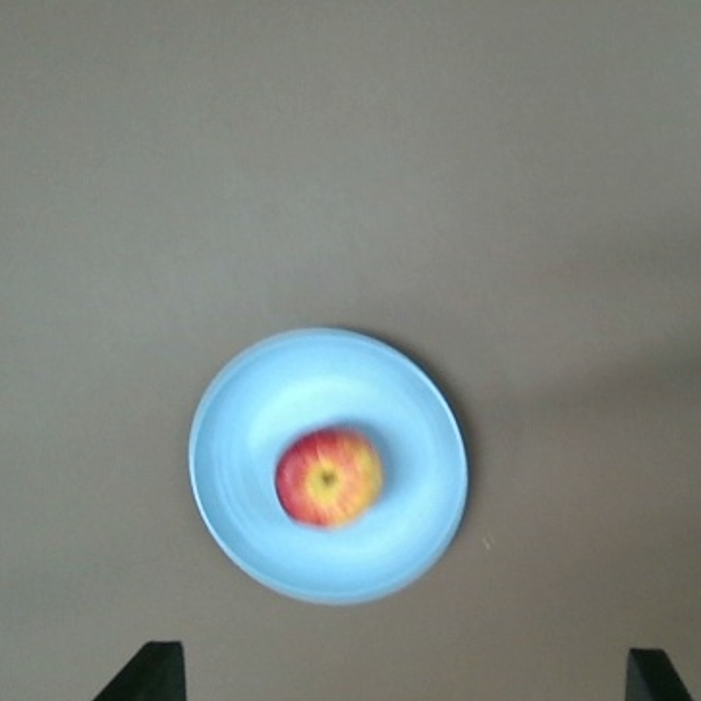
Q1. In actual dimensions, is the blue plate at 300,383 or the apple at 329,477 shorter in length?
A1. apple

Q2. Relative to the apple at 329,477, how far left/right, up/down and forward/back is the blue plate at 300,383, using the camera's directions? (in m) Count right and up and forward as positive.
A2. -0.029, 0.064, 0.051

